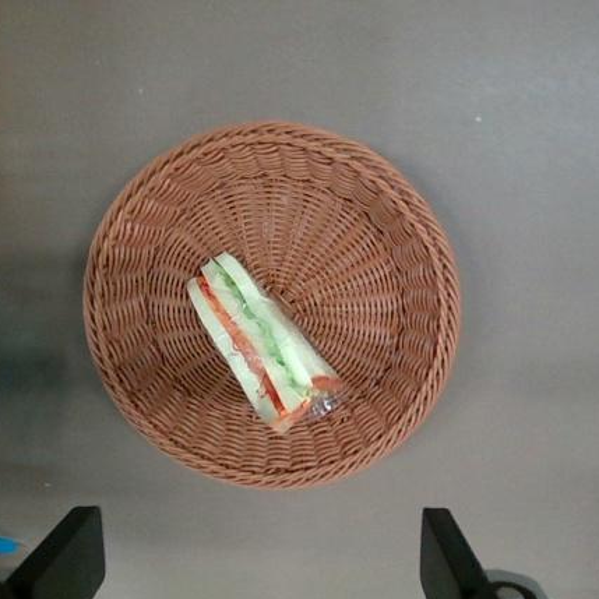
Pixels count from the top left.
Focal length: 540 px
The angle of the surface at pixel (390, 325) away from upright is 84°.
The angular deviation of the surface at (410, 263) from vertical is 28°.
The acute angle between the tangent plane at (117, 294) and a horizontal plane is 62°.
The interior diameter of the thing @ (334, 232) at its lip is 27.3 centimeters.
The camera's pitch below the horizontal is 77°.
